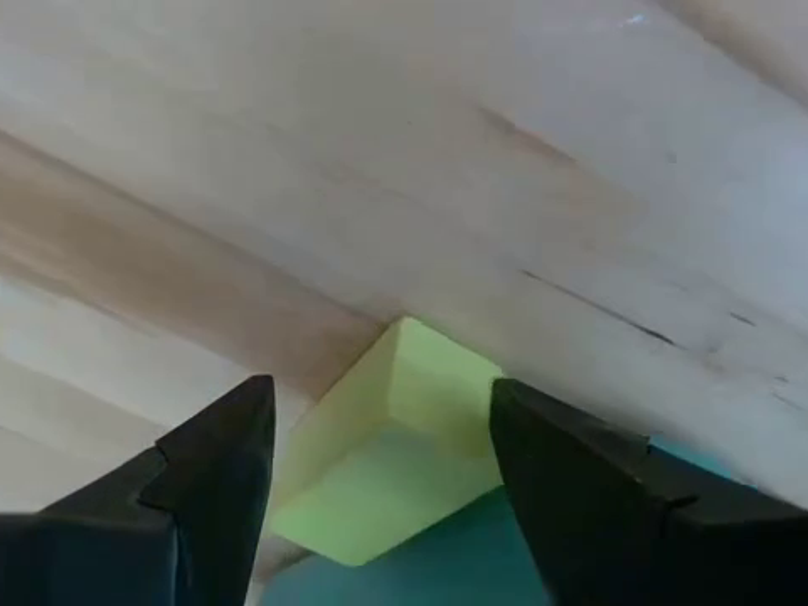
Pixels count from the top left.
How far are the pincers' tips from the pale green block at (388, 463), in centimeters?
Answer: 1.4
